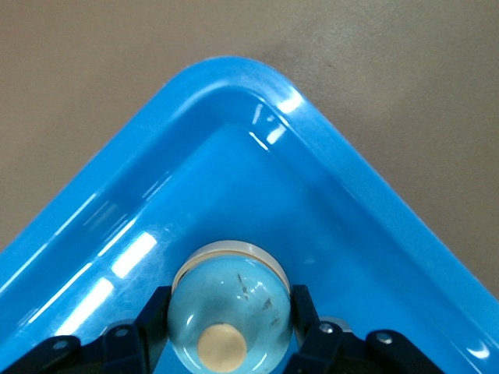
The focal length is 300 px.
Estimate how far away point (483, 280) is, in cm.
15.9
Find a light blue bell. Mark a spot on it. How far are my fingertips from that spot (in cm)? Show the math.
Where the fingertips would meet: at (231, 297), depth ≈ 16.4 cm
Light blue bell: at (231, 301), depth ≈ 12.5 cm
Forward = object depth - fingertip depth = 12.5 - 16.4 = -3.9 cm
Right of the fingertips ≈ 0.3 cm
Down from the fingertips ≈ -1.3 cm
Total distance = sqrt(forward^2 + right^2 + down^2) = sqrt((-3.9)^2 + 0.3^2 + (-1.3)^2) = 4.1 cm
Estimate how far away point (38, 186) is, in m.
0.16
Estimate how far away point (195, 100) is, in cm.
12.4
